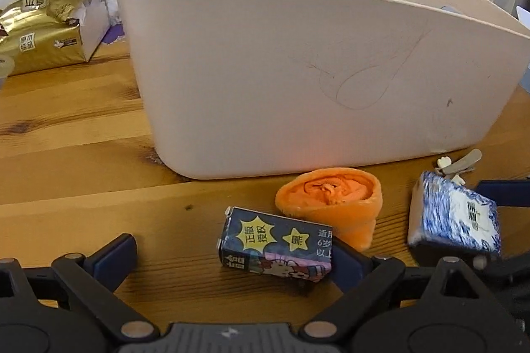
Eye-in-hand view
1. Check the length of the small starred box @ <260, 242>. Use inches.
2.0 in.
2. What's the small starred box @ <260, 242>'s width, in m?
Around 0.027 m, I'd say.
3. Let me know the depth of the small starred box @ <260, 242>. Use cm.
That's 13.4 cm.
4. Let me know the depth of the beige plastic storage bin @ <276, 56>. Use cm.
Approximately 11.4 cm.
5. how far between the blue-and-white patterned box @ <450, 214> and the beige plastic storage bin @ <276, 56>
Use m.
About 0.132 m apart.
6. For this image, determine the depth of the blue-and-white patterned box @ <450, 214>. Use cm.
Close to 14.3 cm.
